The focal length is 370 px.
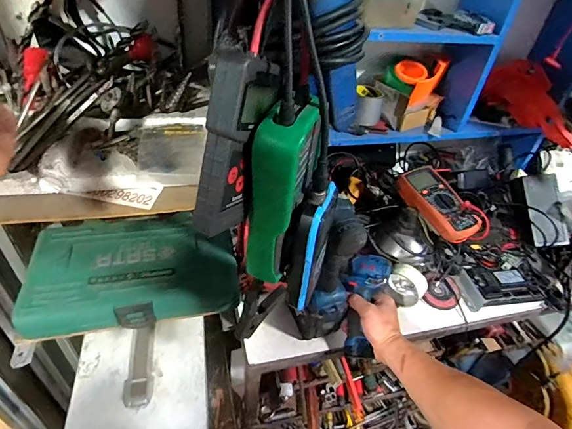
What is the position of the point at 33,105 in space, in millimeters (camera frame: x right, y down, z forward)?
(-274, -118, 403)

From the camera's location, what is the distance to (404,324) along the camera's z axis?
747mm

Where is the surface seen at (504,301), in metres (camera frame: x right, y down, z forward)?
(0.455, 0.181, 0.778)

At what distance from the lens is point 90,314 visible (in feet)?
1.593

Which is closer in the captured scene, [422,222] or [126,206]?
[126,206]

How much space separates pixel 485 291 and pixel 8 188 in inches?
32.67

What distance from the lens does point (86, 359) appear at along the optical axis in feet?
2.026

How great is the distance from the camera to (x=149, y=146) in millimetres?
399

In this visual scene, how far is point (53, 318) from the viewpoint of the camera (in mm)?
476

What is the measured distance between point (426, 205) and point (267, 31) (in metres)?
0.597

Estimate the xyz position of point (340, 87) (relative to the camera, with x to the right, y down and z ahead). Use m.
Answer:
(0.049, -0.114, 0.336)

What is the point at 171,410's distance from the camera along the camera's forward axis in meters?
0.584

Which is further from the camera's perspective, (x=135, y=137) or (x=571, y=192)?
(x=571, y=192)

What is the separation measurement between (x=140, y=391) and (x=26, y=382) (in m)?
0.339

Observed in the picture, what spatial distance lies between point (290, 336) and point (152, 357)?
24.4 cm

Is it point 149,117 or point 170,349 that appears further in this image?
point 170,349

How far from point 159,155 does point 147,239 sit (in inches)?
8.47

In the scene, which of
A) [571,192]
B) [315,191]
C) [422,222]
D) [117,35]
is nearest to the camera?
[315,191]

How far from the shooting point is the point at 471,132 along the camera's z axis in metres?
0.905

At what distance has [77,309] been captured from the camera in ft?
1.576

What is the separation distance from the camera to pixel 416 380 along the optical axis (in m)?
0.543

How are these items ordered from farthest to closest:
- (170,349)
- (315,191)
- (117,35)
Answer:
(170,349)
(117,35)
(315,191)

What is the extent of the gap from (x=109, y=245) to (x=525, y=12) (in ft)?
3.472
